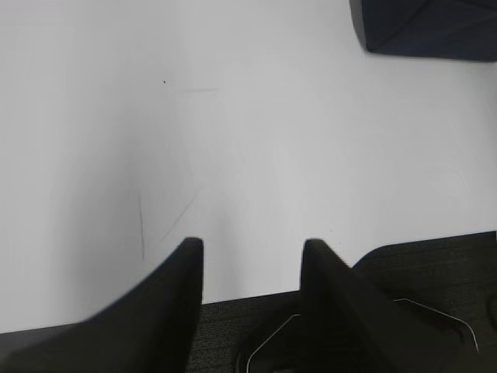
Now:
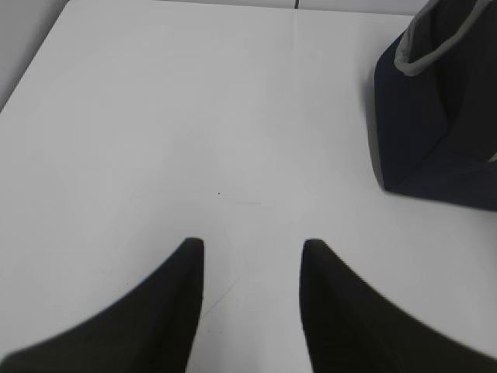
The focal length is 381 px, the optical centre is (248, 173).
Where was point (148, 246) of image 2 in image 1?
[90, 163]
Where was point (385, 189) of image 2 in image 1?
[368, 50]
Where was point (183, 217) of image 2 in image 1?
[126, 120]
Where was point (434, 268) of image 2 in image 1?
[422, 142]
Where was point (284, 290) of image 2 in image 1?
[257, 191]
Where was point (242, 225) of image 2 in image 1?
[200, 121]
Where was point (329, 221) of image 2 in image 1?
[303, 102]
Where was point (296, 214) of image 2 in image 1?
[263, 97]
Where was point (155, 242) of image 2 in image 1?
[98, 157]
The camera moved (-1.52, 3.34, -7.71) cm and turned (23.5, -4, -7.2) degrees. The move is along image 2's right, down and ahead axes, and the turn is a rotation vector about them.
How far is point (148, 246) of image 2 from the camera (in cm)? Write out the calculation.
In image 1: (90, 163)
Lens distortion: small
With the camera's turn undone = (90, 163) rotated by (-23.5, 4, 7.2) degrees = (104, 305)
Shift in y = 305 − 246 = 59 px
Pixels from centre = 305 − 173 = 132 px
Depth = (focal length × move down − pixels from centre × move ahead) ÷ shift = (381 × 3.34 − 132 × (-7.71)) ÷ 59 = (1272.54 − (-1017.72)) ÷ 59 = 2290.26 ÷ 59 = 38.8 cm
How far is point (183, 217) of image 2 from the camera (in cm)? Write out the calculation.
In image 1: (126, 120)
Lens distortion: small
With the camera's turn undone = (126, 120) rotated by (-23.5, 4, 7.2) degrees = (150, 265)
Shift in y = 265 − 217 = 48 px
Pixels from centre = 265 − 173 = 92 px
Depth = (focal length × move down − pixels from centre × move ahead) ÷ shift = (381 × 3.34 − 92 × (-7.71)) ÷ 48 = (1272.54 − (-709.32)) ÷ 48 = 1981.86 ÷ 48 = 41.3 cm
